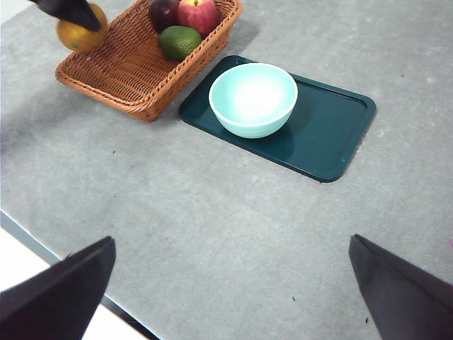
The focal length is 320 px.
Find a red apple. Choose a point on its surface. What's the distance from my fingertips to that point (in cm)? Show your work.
Where the fingertips would meet: at (234, 245), depth ≈ 12.3 cm
Red apple: at (199, 14), depth ≈ 52.5 cm
Forward = object depth - fingertip depth = 52.5 - 12.3 = 40.2 cm
Right of the fingertips ≈ -5.5 cm
Down from the fingertips ≈ -28.3 cm
Straight-line distance = √(forward² + right² + down²) = √(40.2² + (-5.5)² + (-28.3)²) = 49.5 cm
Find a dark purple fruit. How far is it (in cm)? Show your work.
Location: (163, 10)
Edges: (149, 16), (178, 16)
Span in pixels = 178 - 149 = 29 px
Real span ≈ 5.2 cm
Distance = focal length · real span / span in pixels = 320 · 5.2 / 29 = 57.4 cm
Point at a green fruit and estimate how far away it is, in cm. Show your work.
Location: (178, 40)
Edges: (164, 54), (190, 27)
Span in pixels = √((190 - 164)² + (54 - 27)²) = 37 px
Real span ≈ 6.1 cm
Distance = focal length · real span / span in pixels = 320 · 6.1 / 37 = 52.8 cm
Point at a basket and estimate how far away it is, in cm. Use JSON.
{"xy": [128, 74], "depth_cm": 55.2}
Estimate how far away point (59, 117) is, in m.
0.526
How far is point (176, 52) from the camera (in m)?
0.523
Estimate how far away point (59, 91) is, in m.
0.562
